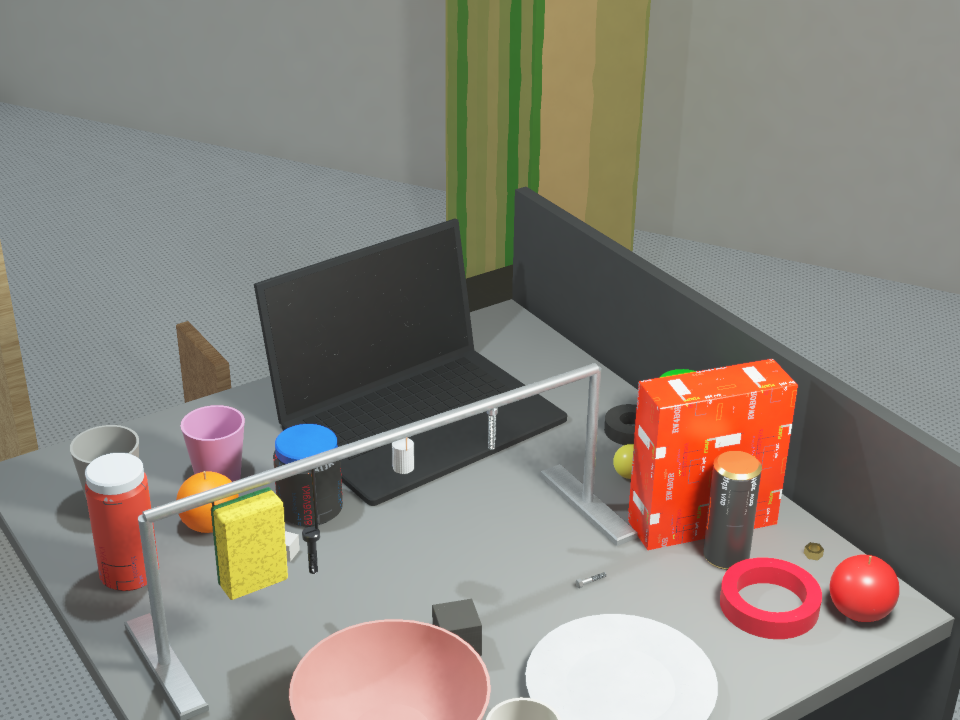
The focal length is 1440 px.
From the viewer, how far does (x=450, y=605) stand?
1.525 metres

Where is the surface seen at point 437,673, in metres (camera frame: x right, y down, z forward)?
(-0.043, 0.318, 1.462)

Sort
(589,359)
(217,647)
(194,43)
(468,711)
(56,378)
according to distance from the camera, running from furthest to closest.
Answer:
(194,43) > (56,378) > (589,359) > (217,647) > (468,711)

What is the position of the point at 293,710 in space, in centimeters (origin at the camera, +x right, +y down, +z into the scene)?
(-17.6, 33.1, 136.2)

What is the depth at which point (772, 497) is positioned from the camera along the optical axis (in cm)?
169.3

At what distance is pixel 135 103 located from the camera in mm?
5076

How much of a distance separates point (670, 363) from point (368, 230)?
2.655 metres

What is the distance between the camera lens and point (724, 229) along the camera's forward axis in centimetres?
435.9

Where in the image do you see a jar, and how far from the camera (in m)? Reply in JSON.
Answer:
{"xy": [300, 484], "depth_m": 1.668}

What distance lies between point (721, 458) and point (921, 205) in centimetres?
270.7

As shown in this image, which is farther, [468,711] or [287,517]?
[287,517]

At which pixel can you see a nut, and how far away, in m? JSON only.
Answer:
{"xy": [813, 551], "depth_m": 1.660}

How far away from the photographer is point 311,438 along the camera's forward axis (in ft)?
5.532

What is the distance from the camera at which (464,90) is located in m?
3.719

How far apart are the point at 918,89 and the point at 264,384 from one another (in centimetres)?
256.3

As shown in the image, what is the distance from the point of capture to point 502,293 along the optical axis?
3.071m

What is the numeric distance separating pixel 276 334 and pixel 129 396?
1.922m

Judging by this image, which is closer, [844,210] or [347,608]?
[347,608]

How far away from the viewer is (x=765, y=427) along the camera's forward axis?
64.31 inches
